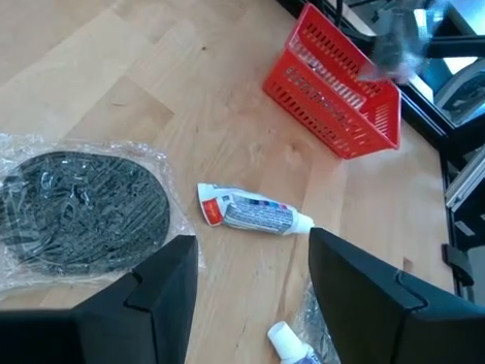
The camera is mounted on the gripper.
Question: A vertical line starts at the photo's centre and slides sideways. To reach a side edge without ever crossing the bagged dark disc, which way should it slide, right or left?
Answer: right

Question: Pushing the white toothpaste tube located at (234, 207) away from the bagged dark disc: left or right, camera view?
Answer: right

